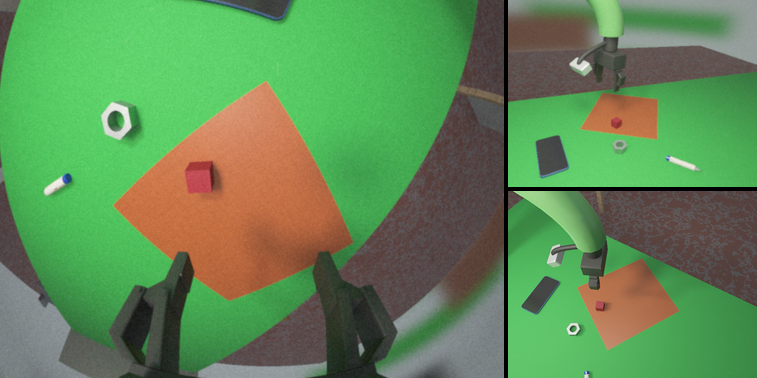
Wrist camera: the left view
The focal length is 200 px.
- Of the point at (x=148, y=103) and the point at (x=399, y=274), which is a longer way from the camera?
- The point at (x=399, y=274)
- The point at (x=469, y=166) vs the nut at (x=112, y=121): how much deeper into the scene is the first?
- 106.0 cm
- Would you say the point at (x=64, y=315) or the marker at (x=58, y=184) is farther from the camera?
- The point at (x=64, y=315)
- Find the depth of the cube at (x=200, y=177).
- 21.2 cm
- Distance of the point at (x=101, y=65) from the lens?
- 16.3 cm
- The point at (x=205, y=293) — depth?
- 35.8 cm
